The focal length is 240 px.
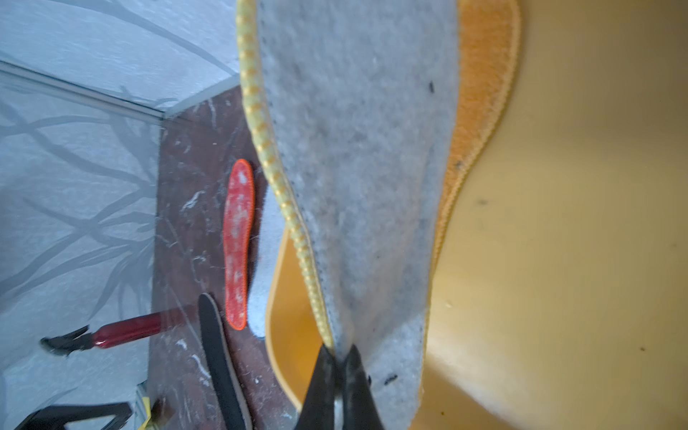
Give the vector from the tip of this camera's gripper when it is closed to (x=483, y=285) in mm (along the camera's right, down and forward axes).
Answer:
(104, -5, 76)

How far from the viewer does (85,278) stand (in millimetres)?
603

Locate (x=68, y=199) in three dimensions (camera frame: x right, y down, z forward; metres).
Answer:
(-0.630, -0.037, 0.570)

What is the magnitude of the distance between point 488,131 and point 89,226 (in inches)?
33.13

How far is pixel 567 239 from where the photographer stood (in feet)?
0.475

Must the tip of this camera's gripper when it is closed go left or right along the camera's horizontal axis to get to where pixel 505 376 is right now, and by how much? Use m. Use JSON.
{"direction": "right", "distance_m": 0.114}

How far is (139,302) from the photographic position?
27.25 inches

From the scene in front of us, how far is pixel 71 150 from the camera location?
0.566 metres

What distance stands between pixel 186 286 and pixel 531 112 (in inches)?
23.51

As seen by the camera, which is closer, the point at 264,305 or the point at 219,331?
the point at 264,305

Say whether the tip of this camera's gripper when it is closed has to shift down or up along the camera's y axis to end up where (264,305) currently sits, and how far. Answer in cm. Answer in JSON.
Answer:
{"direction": "down", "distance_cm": 6.2}

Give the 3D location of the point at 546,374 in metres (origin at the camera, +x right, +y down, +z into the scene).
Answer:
(0.131, 0.092, 0.150)

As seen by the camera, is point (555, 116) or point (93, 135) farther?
point (93, 135)

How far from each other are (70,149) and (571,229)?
2.892 feet

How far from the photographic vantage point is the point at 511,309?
0.529ft

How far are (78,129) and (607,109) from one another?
88.6cm

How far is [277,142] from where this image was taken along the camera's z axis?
60mm

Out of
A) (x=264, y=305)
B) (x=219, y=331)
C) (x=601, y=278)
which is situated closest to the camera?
(x=601, y=278)

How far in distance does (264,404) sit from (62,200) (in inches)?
25.51

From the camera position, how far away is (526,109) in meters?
0.158

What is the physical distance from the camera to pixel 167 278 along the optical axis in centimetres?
57.0

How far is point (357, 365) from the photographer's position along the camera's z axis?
0.080 meters

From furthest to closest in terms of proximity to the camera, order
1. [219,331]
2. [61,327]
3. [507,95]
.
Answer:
[61,327]
[219,331]
[507,95]

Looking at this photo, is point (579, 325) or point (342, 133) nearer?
point (342, 133)

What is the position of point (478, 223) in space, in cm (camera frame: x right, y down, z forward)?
(10.3, 0.5, 17.4)

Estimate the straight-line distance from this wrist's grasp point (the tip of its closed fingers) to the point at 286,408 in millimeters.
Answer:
282

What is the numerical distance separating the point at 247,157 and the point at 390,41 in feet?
1.139
